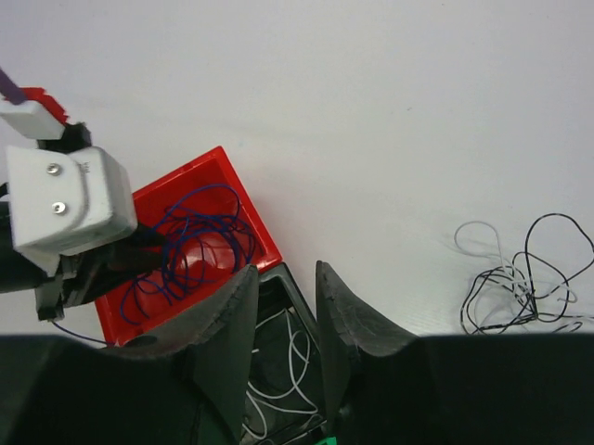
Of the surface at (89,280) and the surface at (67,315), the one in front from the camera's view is the surface at (89,280).
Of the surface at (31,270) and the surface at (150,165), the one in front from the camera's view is the surface at (31,270).
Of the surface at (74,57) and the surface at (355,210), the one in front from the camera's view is the surface at (355,210).
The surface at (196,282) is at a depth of 36.3 cm.
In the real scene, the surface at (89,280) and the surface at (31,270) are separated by 3.3 cm, point to point.
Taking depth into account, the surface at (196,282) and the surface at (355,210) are 17.3 cm apart.
